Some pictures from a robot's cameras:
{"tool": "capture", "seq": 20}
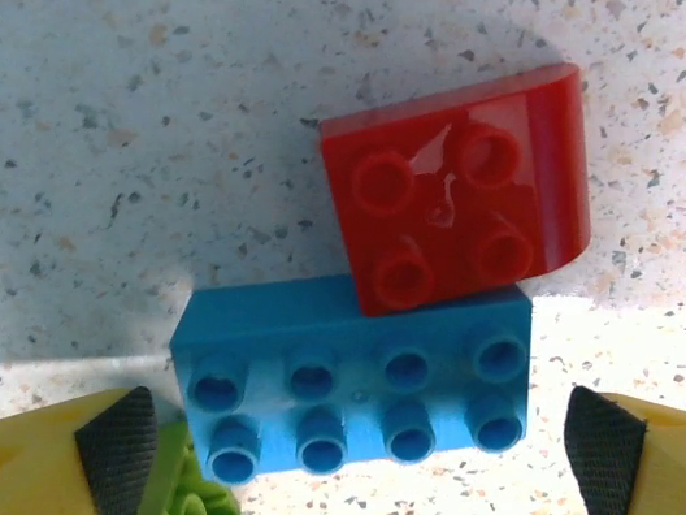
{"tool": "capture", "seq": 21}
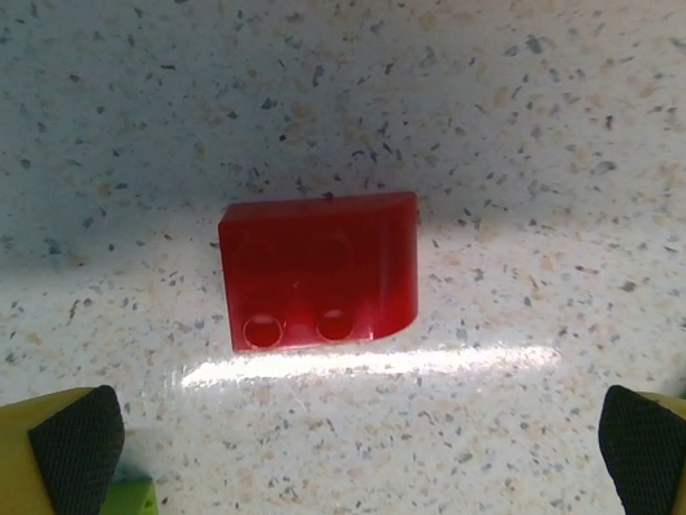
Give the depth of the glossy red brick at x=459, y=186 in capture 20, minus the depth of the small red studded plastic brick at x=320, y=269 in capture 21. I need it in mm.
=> -33
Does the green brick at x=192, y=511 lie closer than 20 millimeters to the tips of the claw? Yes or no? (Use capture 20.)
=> No.
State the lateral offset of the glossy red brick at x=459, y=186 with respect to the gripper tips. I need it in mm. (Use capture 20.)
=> right by 15
